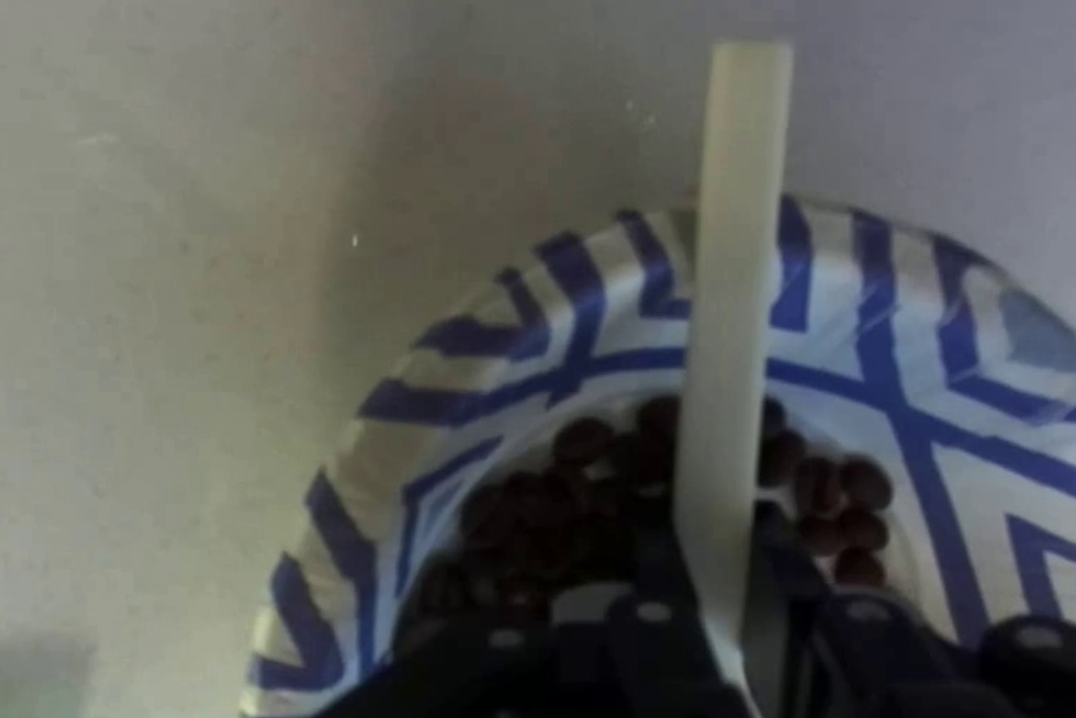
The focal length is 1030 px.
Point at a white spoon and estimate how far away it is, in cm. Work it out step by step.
Position in the image: (732, 246)
Opposite edges: (687, 363), (764, 369)
Size in pixels = √((764 - 687)² + (369 - 363)²) = 77 px
Real size ≈ 1.1 cm
Depth = focal length · real size / size in pixels = 1030 · 1.1 / 77 = 14.7 cm
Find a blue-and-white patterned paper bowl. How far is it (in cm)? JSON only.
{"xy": [1066, 457], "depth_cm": 16.7}
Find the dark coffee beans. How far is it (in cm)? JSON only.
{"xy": [530, 529], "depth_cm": 17.2}
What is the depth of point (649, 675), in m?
0.109
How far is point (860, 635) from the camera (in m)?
0.123
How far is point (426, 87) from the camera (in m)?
0.162
